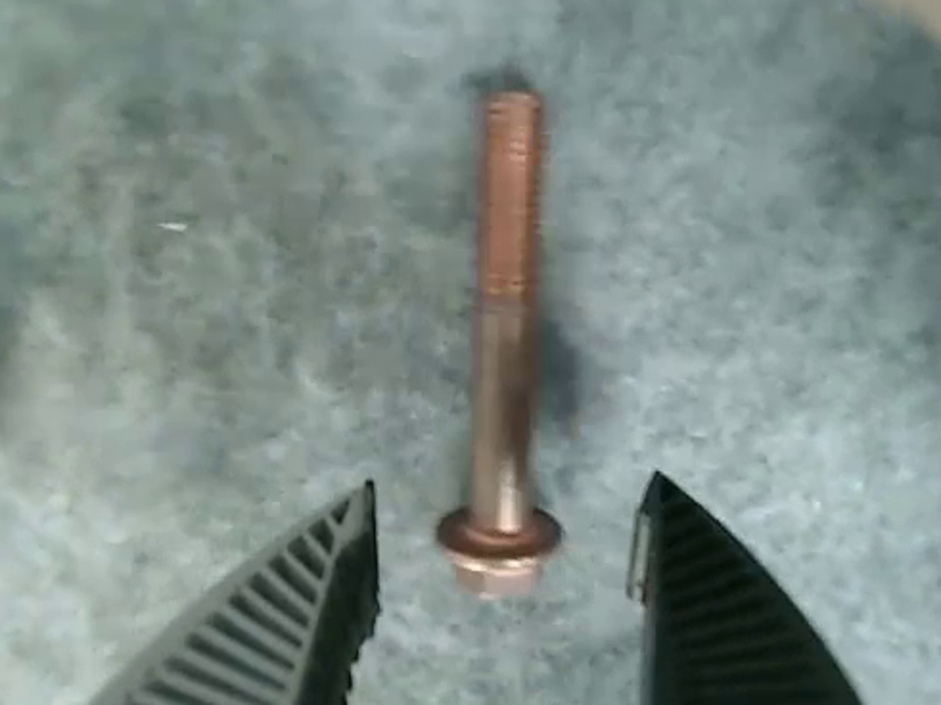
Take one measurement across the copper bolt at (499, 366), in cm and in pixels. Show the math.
Physical size ~ 7.8 cm
Endpoints: (499, 94), (499, 594)
Size in pixels = 594 - 94 = 500 px
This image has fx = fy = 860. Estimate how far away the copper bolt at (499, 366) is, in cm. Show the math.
Depth = focal length * physical size / size in pixels = 860 * 7.8 / 500 = 13.4 cm
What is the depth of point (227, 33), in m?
0.12
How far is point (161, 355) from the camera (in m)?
0.14
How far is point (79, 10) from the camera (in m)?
0.12
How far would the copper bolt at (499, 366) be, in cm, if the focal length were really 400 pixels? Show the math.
Depth = focal length * physical size / size in pixels = 400 * 7.8 / 500 = 6.2 cm
